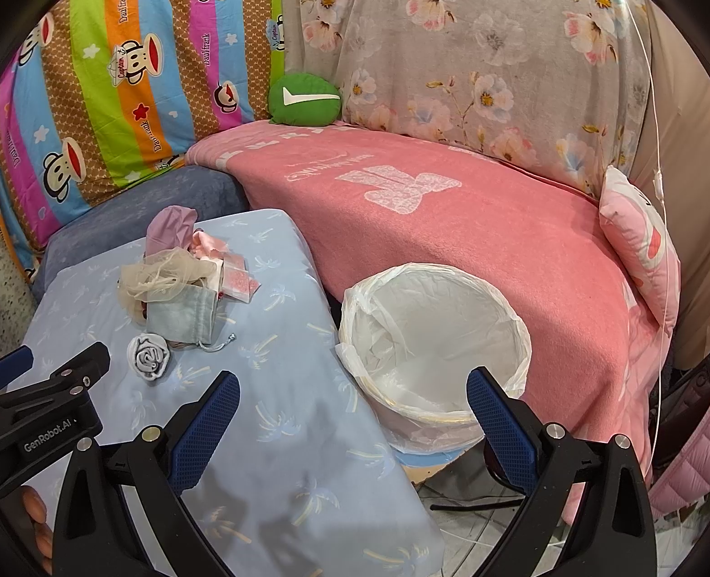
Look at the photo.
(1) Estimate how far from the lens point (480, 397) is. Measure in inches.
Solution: 3.7 in
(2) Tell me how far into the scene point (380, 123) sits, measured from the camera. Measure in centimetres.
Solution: 110.6 cm
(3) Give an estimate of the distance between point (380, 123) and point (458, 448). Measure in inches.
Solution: 49.0 in
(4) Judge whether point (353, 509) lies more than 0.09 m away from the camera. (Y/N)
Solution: Y
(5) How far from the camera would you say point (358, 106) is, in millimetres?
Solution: 1088 mm
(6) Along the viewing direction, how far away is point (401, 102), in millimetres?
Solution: 960 mm
